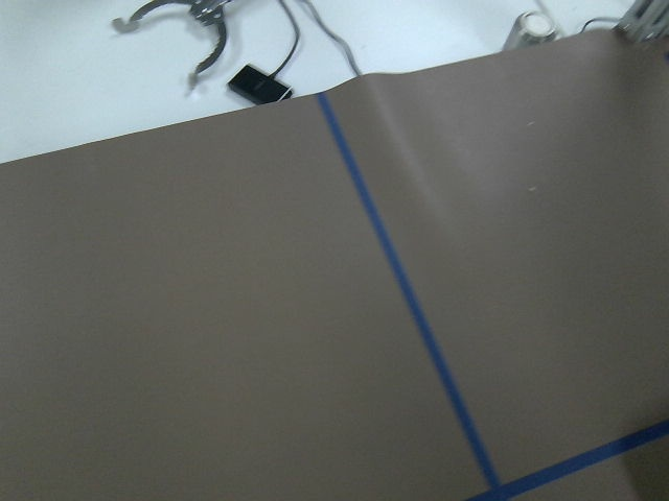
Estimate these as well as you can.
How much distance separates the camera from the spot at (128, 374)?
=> Approximately 388 millimetres.
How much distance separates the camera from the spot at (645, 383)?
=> Approximately 401 millimetres.
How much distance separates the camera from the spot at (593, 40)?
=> Approximately 532 millimetres.
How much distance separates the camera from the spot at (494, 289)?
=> Approximately 425 millimetres.
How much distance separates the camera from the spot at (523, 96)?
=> Approximately 500 millimetres.
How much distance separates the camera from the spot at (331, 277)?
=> Approximately 423 millimetres.
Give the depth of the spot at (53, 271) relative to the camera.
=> Approximately 414 millimetres.
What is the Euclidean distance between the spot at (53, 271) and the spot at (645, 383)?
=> Approximately 507 millimetres.
